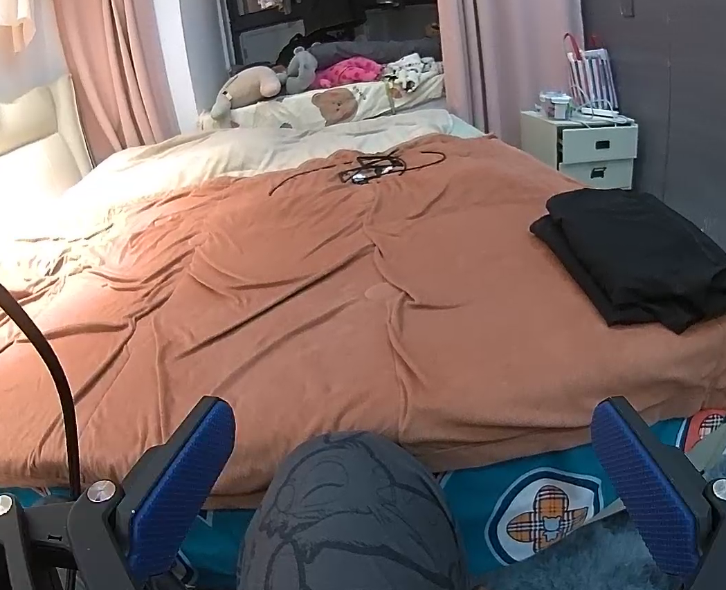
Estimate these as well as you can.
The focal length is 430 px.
**Question:** Taking point <306, 295> as the reference, how far behind it is the white nightstand near <587, 146> in depth? Tell me briefly.
**Answer:** Measured from the camera, the white nightstand near <587, 146> sits behind point <306, 295> by 113.1cm.

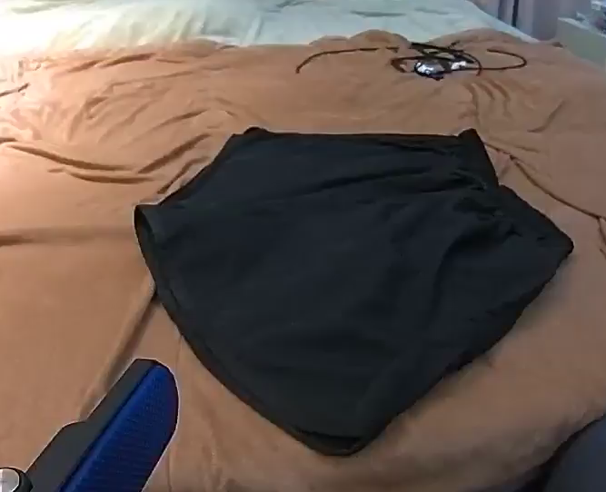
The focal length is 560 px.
**Question:** Taking the brown blanket near <19, 242> as the reference, how far behind it is point <98, 34> in depth? Tell me briefly.
**Answer:** Measured from the camera, point <98, 34> sits behind the brown blanket near <19, 242> by 62.5cm.

